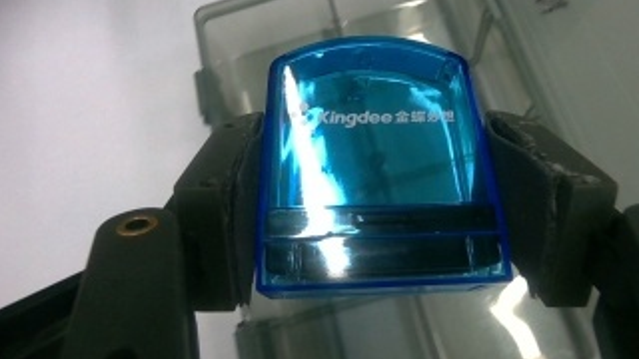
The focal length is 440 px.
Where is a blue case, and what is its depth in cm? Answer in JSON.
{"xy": [382, 220], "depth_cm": 8.2}
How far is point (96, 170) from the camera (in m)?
0.236
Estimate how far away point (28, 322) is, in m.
0.066
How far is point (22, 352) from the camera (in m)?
0.064
